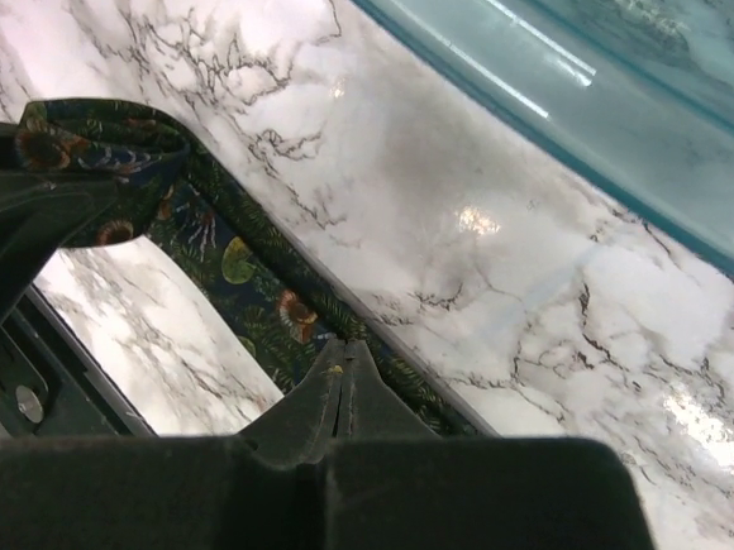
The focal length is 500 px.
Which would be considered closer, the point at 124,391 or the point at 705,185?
the point at 705,185

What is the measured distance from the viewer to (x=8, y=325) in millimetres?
343

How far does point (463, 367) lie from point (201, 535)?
16.2 centimetres

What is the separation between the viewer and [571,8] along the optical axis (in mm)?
138

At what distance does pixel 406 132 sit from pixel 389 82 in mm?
17

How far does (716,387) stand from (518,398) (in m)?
0.060

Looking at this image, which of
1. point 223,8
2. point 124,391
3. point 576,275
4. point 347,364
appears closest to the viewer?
point 347,364

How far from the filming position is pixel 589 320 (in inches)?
6.23

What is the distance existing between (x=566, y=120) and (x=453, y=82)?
0.121 feet

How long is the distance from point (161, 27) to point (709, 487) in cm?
26.5

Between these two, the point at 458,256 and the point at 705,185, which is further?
the point at 458,256

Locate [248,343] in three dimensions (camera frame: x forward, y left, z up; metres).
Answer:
(0.222, 0.053, -0.031)

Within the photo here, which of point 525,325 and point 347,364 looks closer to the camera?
point 347,364

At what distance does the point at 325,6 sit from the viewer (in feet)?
0.563

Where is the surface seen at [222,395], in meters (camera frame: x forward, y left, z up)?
(0.258, 0.076, -0.063)

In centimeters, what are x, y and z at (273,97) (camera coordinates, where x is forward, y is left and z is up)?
(19.2, 3.6, 6.8)

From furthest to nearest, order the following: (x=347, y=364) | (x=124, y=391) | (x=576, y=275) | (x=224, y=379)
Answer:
1. (x=124, y=391)
2. (x=224, y=379)
3. (x=576, y=275)
4. (x=347, y=364)

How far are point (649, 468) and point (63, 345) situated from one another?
0.338 meters

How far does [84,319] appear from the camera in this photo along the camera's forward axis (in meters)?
0.302

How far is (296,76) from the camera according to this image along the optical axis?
185mm

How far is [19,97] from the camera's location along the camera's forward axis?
0.889 feet

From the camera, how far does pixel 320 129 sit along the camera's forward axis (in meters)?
0.186

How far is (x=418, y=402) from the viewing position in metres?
0.190
